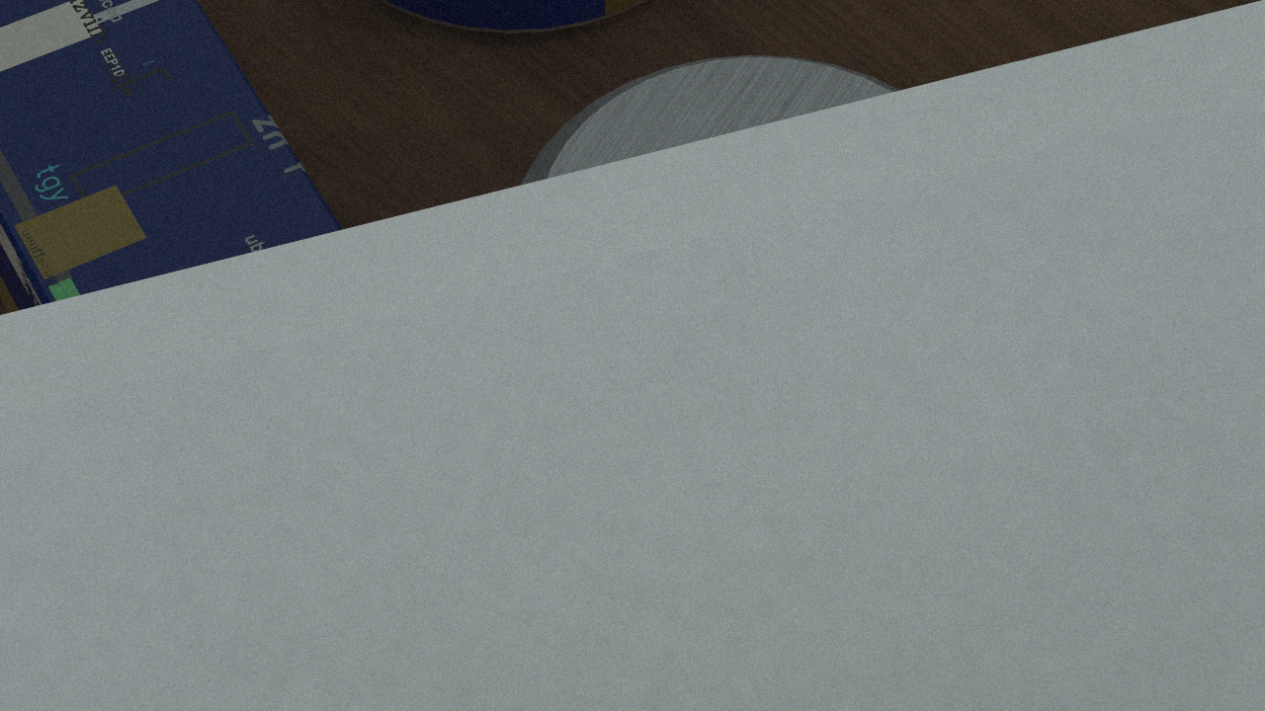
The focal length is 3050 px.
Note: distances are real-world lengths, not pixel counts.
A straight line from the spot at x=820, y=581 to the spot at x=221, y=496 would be 7.3 cm long.
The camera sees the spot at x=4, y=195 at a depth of 50.0 cm.
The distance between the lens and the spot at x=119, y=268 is 49.1 cm.
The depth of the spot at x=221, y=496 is 27.2 cm.
